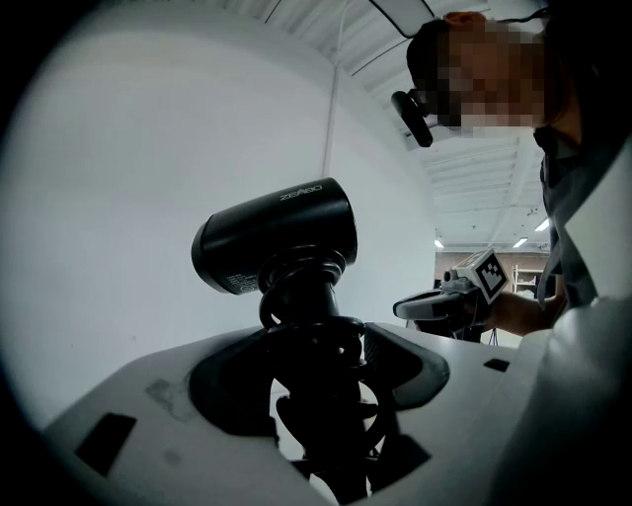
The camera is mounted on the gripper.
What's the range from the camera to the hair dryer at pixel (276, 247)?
10.2 centimeters.
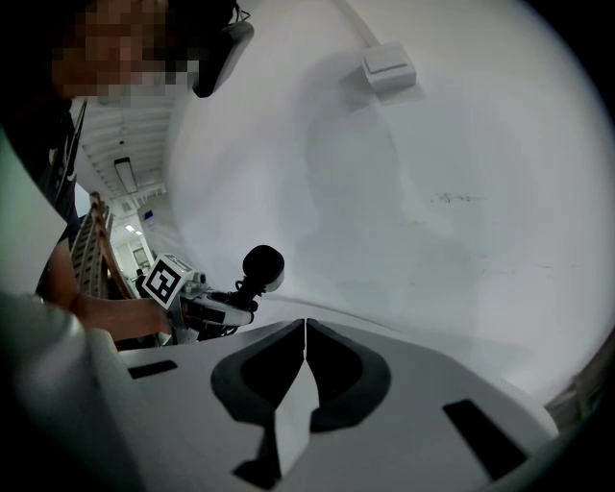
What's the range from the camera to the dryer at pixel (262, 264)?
25.4 centimeters.
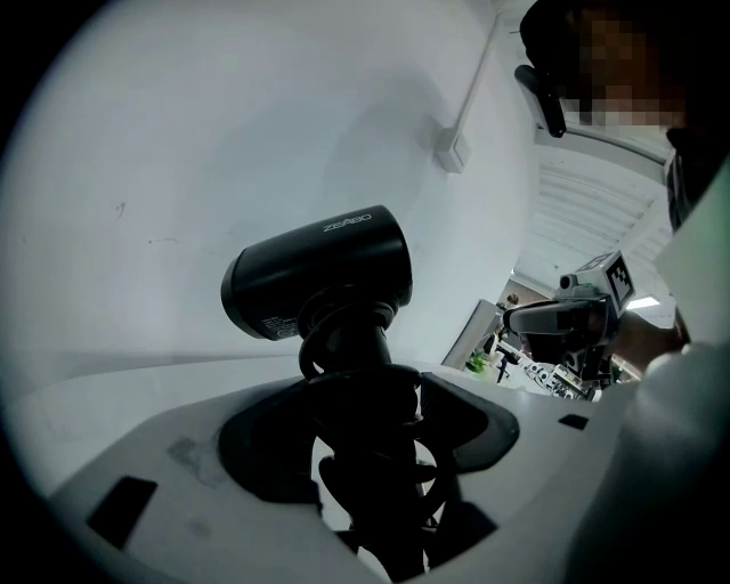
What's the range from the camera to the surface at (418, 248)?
44.5 centimeters.
